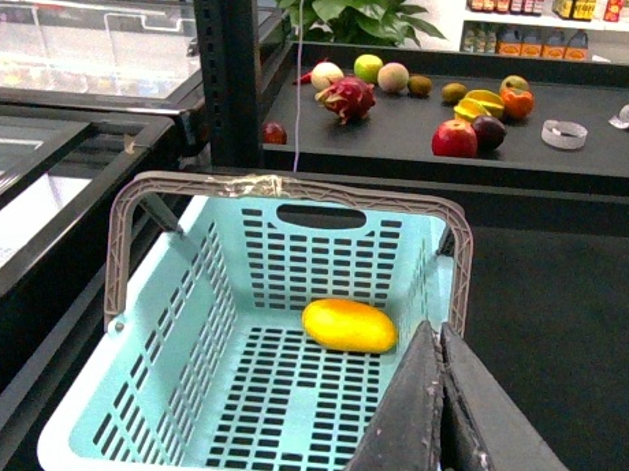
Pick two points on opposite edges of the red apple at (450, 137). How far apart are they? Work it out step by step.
True size ≈ 9.2 cm
Edges: (432, 137), (476, 137)
Size in the image = 476 - 432 = 44 px
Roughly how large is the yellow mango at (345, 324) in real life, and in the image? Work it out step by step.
True size ≈ 11.8 cm
Edges: (302, 321), (396, 329)
Size in the image = √((396 - 302)² + (329 - 321)²) = 94 px
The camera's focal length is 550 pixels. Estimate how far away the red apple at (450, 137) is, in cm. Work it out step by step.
Distance from the camera = focal length · true size / size in the image = 550 · 9.2 / 44 = 115.0 cm
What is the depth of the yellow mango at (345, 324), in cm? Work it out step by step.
Distance from the camera = focal length · true size / size in the image = 550 · 11.8 / 94 = 69.0 cm
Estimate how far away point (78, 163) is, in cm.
88.4
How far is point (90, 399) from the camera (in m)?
0.393
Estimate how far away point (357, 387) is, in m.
0.647
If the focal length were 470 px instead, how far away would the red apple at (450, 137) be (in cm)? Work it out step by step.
Distance from the camera = focal length · true size / size in the image = 470 · 9.2 / 44 = 98.3 cm
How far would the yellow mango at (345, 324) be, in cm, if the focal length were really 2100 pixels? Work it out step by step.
Distance from the camera = focal length · true size / size in the image = 2100 · 11.8 / 94 = 263.6 cm
